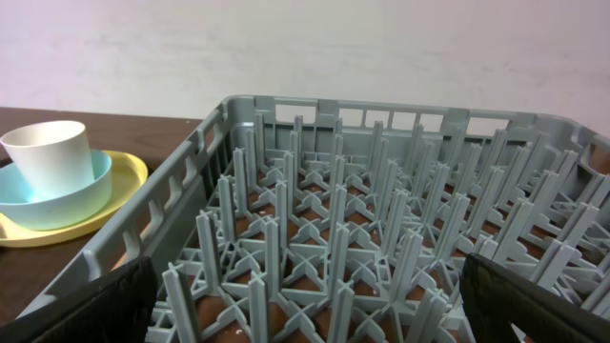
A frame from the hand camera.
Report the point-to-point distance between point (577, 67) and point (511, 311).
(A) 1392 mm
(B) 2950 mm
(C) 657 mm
(C)
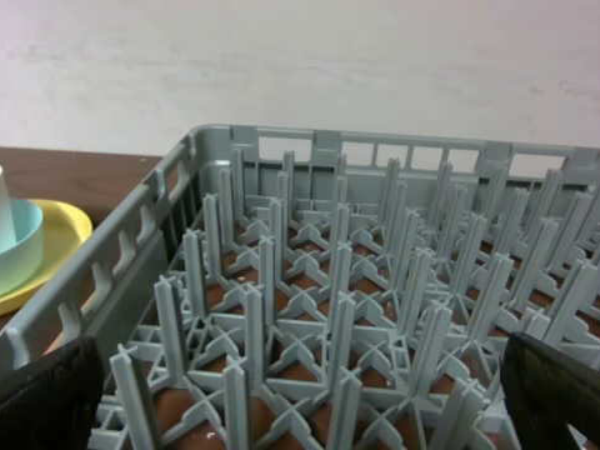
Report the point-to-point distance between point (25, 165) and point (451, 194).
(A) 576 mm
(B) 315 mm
(A)
